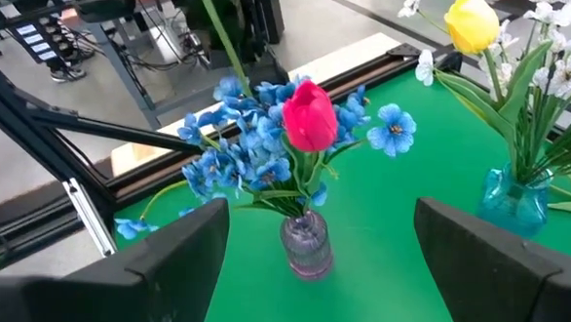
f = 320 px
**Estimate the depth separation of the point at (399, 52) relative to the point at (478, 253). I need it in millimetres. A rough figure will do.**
~676 mm

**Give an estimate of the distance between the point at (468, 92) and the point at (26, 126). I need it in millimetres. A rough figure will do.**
~565 mm

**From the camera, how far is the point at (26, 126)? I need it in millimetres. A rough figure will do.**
~447 mm

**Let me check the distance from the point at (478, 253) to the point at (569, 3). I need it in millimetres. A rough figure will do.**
~311 mm

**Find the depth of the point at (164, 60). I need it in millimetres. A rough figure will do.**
~2429 mm

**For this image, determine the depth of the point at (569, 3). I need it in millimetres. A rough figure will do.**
~259 mm

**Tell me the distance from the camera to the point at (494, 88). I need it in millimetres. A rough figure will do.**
~300 mm

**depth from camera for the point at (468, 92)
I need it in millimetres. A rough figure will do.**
~318 mm

